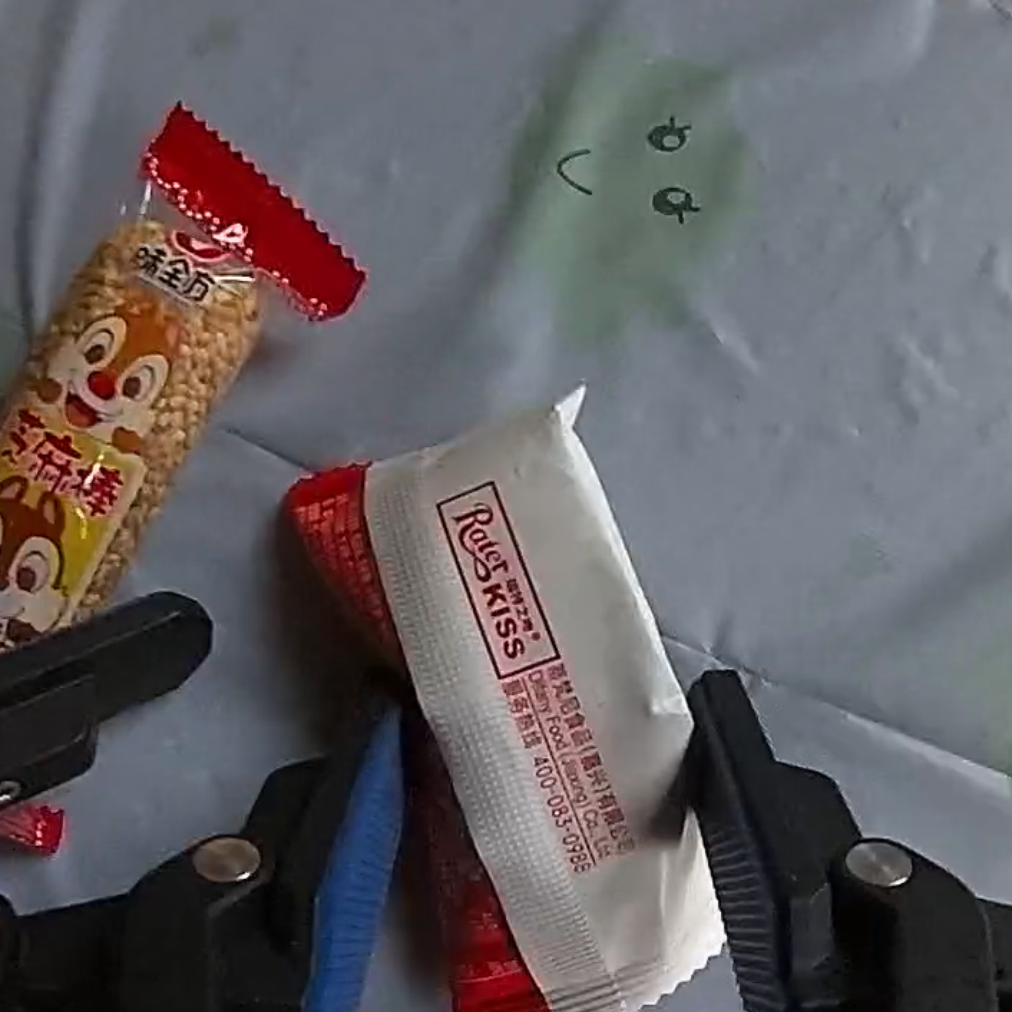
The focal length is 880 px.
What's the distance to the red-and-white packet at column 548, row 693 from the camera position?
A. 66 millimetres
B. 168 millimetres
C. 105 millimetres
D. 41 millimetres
C
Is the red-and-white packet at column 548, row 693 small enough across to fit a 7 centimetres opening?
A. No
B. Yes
B
